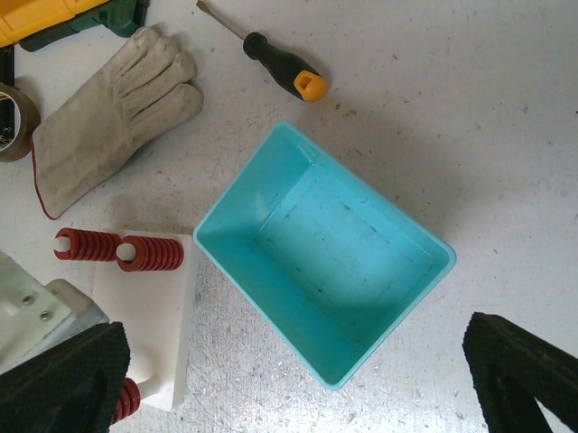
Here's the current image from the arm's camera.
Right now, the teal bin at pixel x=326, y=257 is 19 cm from the gripper tips.
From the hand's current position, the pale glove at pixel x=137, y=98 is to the left.
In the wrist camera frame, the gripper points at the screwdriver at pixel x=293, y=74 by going up.
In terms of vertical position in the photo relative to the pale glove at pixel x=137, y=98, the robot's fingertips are further down.
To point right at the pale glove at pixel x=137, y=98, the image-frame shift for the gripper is up.
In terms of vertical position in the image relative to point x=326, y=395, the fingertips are further up.
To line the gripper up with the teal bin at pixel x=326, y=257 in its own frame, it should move 3 cm right and 9 cm down.
